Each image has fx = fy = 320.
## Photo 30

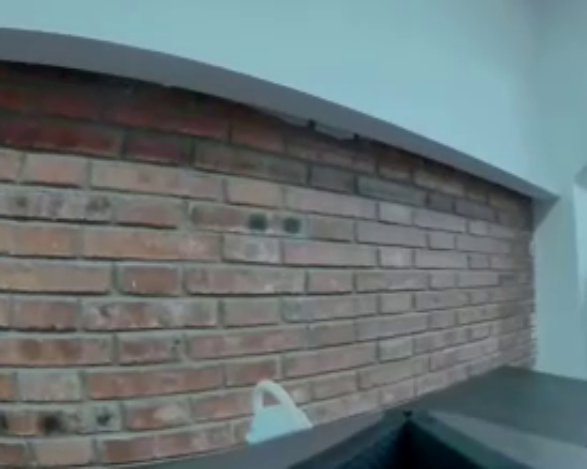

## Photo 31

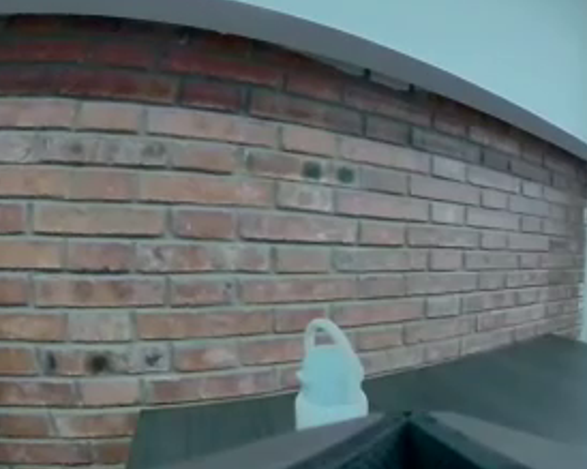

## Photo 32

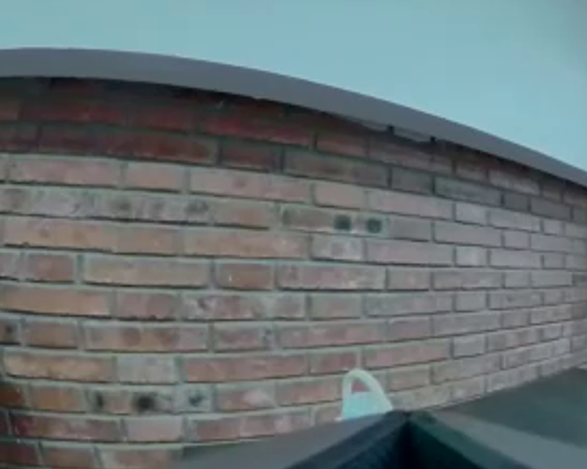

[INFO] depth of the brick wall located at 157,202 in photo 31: 58.0 centimetres
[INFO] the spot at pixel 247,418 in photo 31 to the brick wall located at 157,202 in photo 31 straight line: 39.6 centimetres
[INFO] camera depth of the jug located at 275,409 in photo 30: 34.8 centimetres
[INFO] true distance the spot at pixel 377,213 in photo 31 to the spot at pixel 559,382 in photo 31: 56.5 centimetres
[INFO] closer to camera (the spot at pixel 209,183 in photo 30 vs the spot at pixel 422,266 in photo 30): the spot at pixel 209,183 in photo 30
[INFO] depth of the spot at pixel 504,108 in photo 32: 64.2 centimetres
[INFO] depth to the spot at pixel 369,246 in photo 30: 75.9 centimetres
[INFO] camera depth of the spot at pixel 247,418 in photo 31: 52.9 centimetres
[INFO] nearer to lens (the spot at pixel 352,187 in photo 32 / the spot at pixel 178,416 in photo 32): the spot at pixel 178,416 in photo 32
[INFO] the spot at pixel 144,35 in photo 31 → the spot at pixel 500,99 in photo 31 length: 75.7 centimetres
